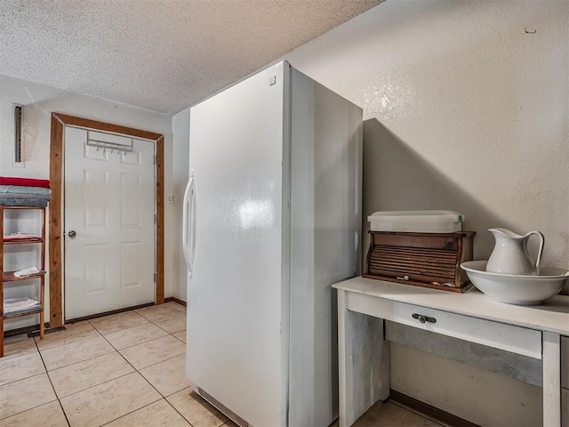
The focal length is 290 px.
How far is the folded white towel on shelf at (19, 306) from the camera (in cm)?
266.6
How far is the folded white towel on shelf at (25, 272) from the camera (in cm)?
266.6
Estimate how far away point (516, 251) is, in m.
1.180
